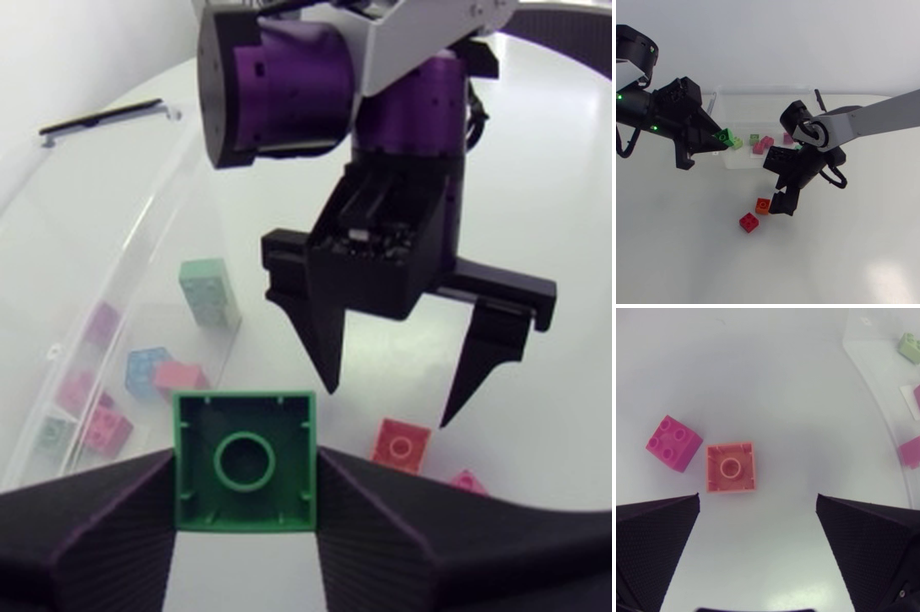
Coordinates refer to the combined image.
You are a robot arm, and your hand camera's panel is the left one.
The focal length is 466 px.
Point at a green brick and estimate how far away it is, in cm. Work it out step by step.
Position in the image: (245, 460)
Edges: (244, 392), (244, 533)
Size in the image = 533 - 392 = 141 px
True size: about 3.2 cm
Distance from the camera = focal length * true size / size in the image = 466 * 3.2 / 141 = 10.6 cm
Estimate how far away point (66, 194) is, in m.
0.343
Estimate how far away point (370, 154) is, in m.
0.188
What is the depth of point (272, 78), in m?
0.150
